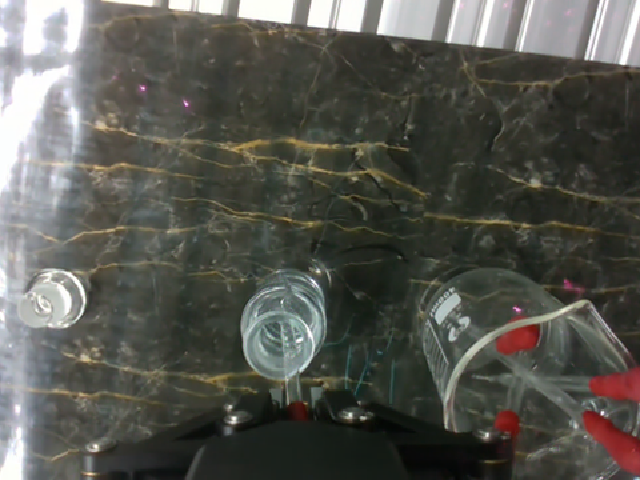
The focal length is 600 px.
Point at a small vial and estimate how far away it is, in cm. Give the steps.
Pixel: (52, 306)
Edges: (52, 270), (52, 327)
Span in pixels = 327 - 270 = 57 px
True span ≈ 3.5 cm
Depth = focal length · true span / span in pixels = 600 · 3.5 / 57 = 36.8 cm
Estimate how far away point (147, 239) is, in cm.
36.8
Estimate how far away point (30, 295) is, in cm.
36.2
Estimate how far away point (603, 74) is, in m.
0.34
